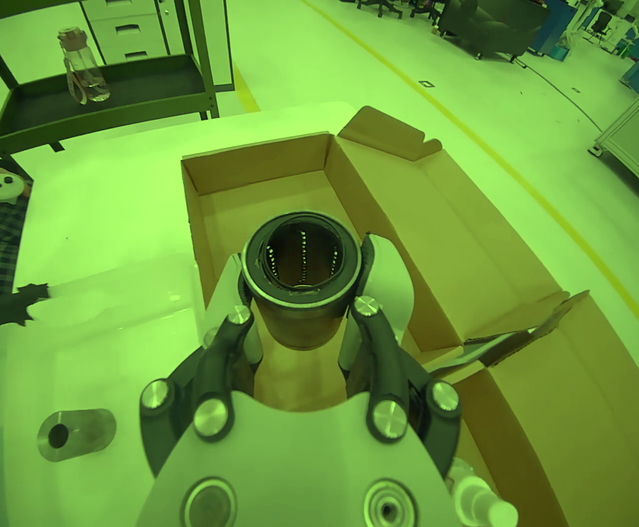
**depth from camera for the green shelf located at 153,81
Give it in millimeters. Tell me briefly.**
Looks like 834 millimetres.

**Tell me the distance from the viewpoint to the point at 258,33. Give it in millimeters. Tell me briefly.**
2205 millimetres from the camera.

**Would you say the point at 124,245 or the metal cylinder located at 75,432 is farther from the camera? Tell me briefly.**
I think the point at 124,245.

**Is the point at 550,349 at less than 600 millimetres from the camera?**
Yes

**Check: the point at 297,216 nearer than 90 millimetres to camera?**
No

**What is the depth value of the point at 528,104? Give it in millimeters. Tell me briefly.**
Its depth is about 2212 millimetres.

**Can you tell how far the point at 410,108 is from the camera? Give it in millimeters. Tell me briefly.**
It's about 1771 millimetres away.

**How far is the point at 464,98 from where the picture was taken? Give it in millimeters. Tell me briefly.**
About 2007 millimetres from the camera.

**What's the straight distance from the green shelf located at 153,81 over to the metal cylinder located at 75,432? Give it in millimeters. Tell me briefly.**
It's about 1090 millimetres.

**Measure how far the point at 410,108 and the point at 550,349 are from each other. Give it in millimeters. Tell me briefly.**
roughly 2006 millimetres

